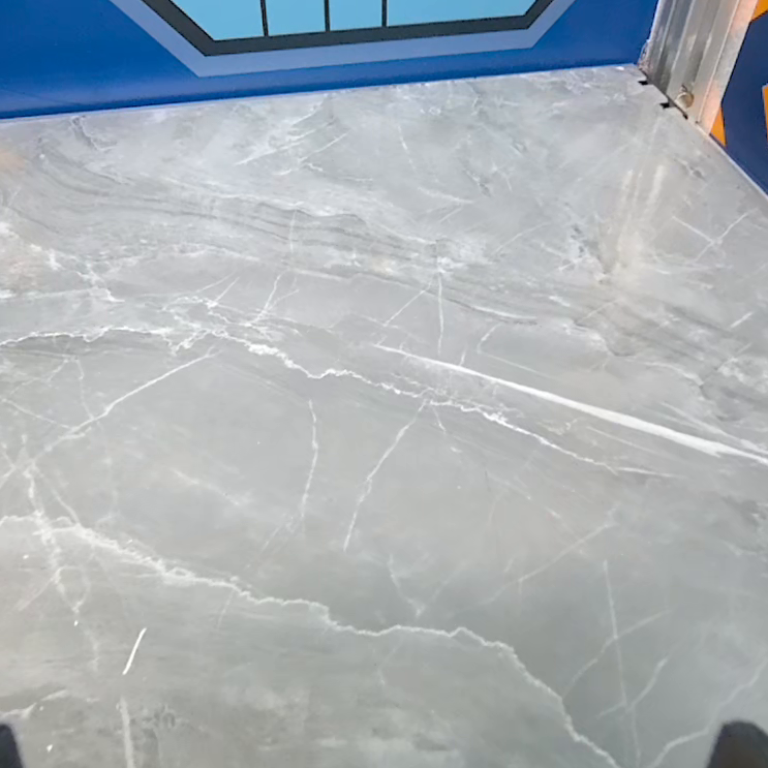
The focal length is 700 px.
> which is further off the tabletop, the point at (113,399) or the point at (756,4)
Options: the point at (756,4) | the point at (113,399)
the point at (756,4)
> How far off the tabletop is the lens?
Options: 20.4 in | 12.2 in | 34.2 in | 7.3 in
7.3 in
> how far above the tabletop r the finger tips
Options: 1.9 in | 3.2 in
3.2 in
